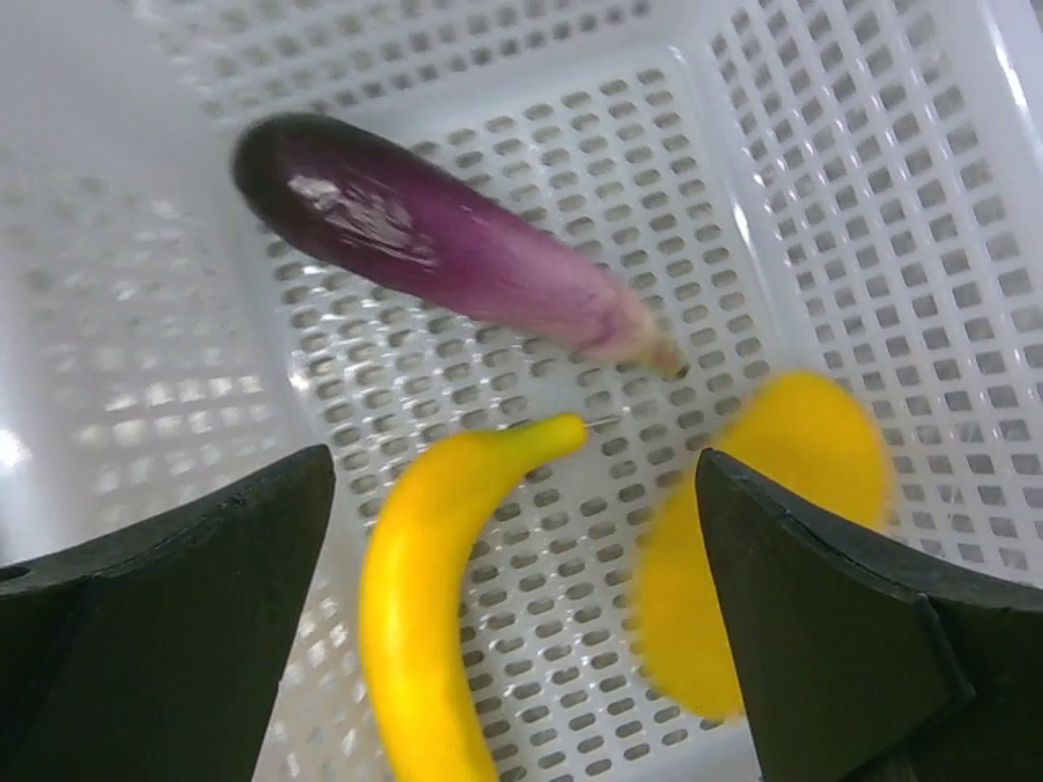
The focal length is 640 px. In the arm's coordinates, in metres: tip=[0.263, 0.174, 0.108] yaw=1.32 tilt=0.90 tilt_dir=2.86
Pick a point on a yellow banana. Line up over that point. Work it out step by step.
Yellow banana: pixel (444, 497)
Going straight down, the gripper lands at: (515, 446)
Offset right in the image ≈ -0.024 m
Offset up in the image ≈ -0.016 m
Image right, in the arm's axes = (cos(yaw), sin(yaw)) = (cos(1.32), sin(1.32)) = (0.248, 0.969)
Image up, in the arm's axes = (-sin(yaw), cos(yaw)) = (-0.969, 0.248)
Move = offset right * image right + offset up * image up = -0.024 * (0.248, 0.969) + (-0.016) * (-0.969, 0.248) = (0.010, -0.027) m
Goal = tip + move = (0.263, 0.174) + (0.010, -0.027) = (0.273, 0.147) m
Length of the move = sqrt(0.010^2 + (-0.027)^2) = 0.029 m
Lined up already (within 0.02 m)? 0.029 >= 0.02, so no
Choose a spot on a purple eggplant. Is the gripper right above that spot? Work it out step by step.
Purple eggplant: pixel (349, 196)
Going straight down, the gripper lands at: (515, 446)
Offset right in the image ≈ -0.050 m
Offset up in the image ≈ 0.079 m
Image right, in the arm's axes = (cos(yaw), sin(yaw)) = (cos(1.32), sin(1.32)) = (0.248, 0.969)
Image up, in the arm's axes = (-sin(yaw), cos(yaw)) = (-0.969, 0.248)
Move = offset right * image right + offset up * image up = -0.050 * (0.248, 0.969) + 0.079 * (-0.969, 0.248) = (-0.089, -0.029) m
Goal = tip + move = (0.263, 0.174) + (-0.089, -0.029) = (0.174, 0.145) m
Length of the move = sqrt((-0.089)^2 + (-0.029)^2) = 0.094 m
Lined up (within 0.02 m)? 0.094 >= 0.02, so no
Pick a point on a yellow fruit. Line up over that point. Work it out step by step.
Yellow fruit: pixel (802, 432)
Going straight down, the gripper lands at: (515, 446)
Offset right in the image ≈ 0.104 m
Offset up in the image ≈ 0.004 m
Image right, in the arm's axes = (cos(yaw), sin(yaw)) = (cos(1.32), sin(1.32)) = (0.248, 0.969)
Image up, in the arm's axes = (-sin(yaw), cos(yaw)) = (-0.969, 0.248)
Move = offset right * image right + offset up * image up = 0.104 * (0.248, 0.969) + 0.004 * (-0.969, 0.248) = (0.022, 0.102) m
Goal = tip + move = (0.263, 0.174) + (0.022, 0.102) = (0.285, 0.276) m
Length of the move = sqrt(0.022^2 + 0.102^2) = 0.104 m
Lined up already (within 0.02 m)? 0.104 >= 0.02, so no
